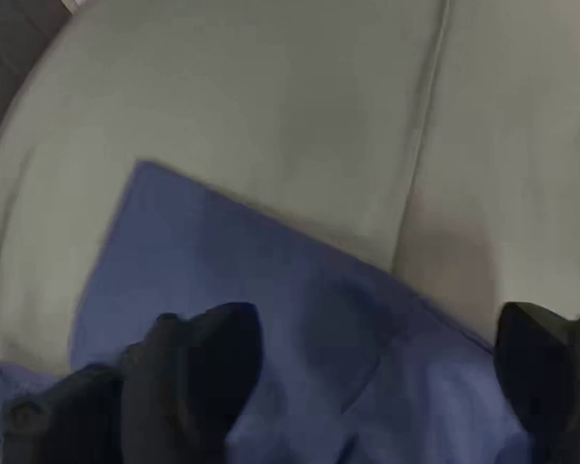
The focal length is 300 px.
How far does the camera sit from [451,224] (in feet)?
0.404

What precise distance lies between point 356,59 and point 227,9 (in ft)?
0.605

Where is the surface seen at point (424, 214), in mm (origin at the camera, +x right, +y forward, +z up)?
(62, 130, 7)

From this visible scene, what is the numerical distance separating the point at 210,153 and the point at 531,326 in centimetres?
19.3

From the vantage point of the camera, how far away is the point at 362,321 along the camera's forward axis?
0.128m

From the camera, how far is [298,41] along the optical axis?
0.197 m

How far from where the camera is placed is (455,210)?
4.89 inches

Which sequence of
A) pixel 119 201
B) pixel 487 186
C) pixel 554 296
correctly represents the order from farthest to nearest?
pixel 119 201 → pixel 487 186 → pixel 554 296

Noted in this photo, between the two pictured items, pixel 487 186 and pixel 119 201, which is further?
pixel 119 201

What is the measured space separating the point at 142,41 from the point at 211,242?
1.018 ft

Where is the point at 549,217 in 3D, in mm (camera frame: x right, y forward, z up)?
(119, 104, 2)

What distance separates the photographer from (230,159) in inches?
7.22

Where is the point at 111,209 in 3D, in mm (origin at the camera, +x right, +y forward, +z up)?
(-144, 219, 12)

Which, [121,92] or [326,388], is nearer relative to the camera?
[326,388]

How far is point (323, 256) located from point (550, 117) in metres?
0.148

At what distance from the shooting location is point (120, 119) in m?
0.256

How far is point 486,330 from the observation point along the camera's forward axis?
0.348 ft

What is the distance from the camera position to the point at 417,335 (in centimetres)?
11.7

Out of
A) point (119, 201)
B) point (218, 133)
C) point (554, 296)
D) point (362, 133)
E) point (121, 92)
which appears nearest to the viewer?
point (554, 296)

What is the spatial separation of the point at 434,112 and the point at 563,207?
0.285 ft

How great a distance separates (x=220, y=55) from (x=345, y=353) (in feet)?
0.786

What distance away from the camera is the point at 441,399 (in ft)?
0.349

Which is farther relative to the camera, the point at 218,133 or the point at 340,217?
the point at 218,133
